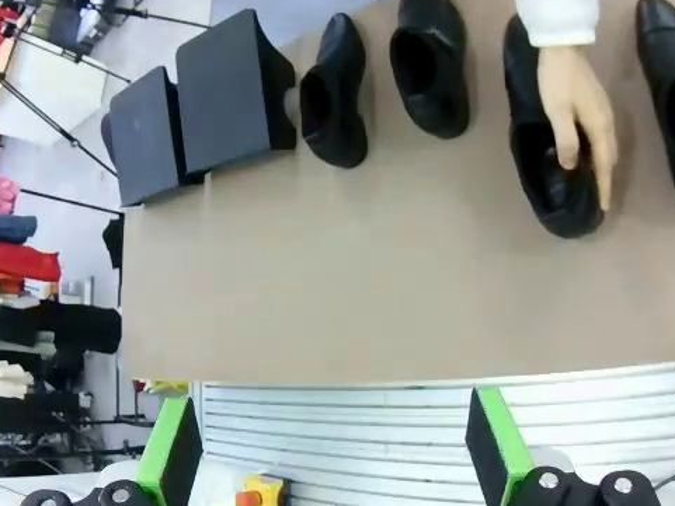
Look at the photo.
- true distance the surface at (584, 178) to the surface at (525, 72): 5.3 inches
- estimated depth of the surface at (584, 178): 17.6 inches
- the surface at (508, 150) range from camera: 22.0 inches
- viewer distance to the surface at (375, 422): 30.6 inches
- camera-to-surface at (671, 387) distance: 18.7 inches
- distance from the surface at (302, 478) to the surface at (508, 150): 25.5 inches
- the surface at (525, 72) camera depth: 19.4 inches
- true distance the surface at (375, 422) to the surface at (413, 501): 5.6 inches
